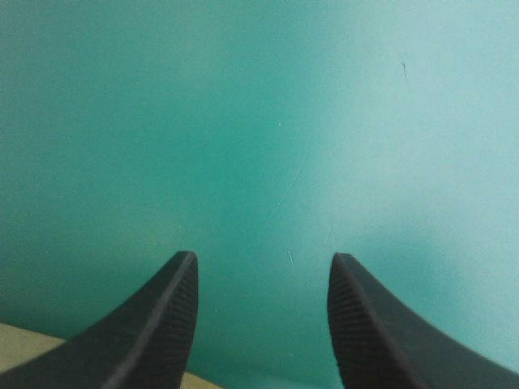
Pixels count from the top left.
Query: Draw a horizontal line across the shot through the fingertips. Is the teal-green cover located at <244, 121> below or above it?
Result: above
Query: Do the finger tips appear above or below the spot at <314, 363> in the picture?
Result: above
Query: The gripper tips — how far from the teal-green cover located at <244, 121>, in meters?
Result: 0.209
